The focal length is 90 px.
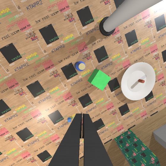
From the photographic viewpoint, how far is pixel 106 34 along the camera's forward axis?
1.605 ft

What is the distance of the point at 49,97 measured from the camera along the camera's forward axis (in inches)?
20.67

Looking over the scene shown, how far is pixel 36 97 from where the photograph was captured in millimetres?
512

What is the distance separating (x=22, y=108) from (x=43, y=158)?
1.275 feet

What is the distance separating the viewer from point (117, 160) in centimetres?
182.3

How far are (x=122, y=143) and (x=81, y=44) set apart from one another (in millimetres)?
1736

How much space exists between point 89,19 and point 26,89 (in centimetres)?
50.6

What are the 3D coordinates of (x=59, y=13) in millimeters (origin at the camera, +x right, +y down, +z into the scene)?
(-118, -344, 444)

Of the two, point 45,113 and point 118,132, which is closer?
point 45,113

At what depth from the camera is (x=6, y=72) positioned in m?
0.457

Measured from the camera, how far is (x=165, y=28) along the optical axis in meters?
0.567

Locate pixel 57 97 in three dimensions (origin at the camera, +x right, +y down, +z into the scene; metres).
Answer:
(-0.153, 0.089, 0.535)

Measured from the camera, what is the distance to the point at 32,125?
1.783 feet

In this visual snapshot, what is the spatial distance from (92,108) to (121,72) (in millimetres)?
299

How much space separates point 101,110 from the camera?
2.005ft

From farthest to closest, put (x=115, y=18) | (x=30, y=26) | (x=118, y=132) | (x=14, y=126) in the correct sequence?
(x=118, y=132)
(x=14, y=126)
(x=30, y=26)
(x=115, y=18)

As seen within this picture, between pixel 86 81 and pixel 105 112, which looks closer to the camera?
pixel 86 81
